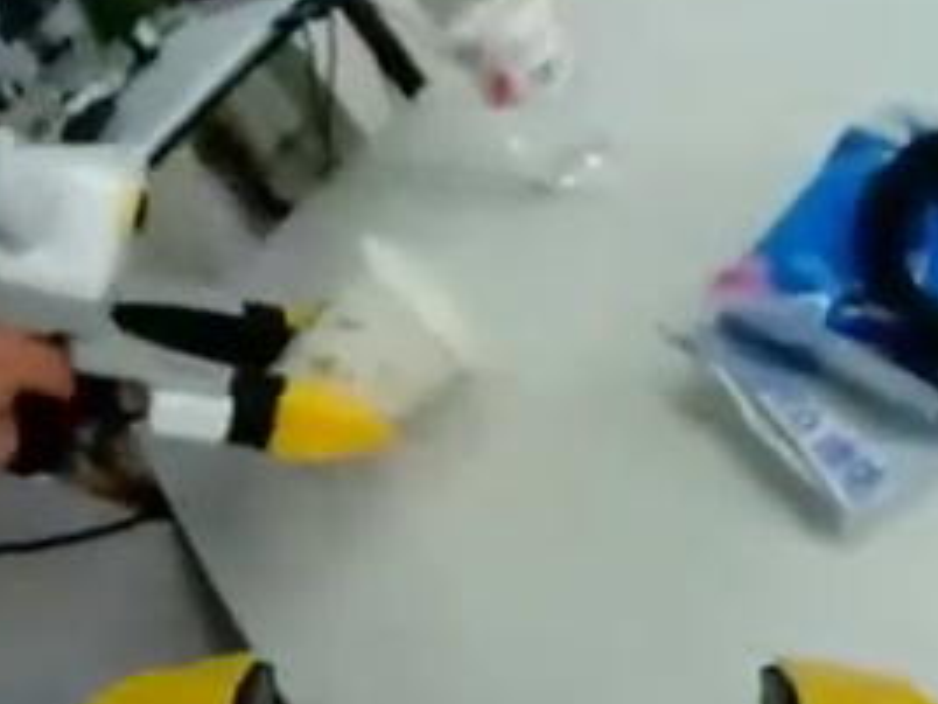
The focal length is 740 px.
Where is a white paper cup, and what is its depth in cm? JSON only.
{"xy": [386, 337], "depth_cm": 29.6}
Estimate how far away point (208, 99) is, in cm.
51.9
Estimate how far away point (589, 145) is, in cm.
42.1
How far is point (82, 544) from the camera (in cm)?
35.0
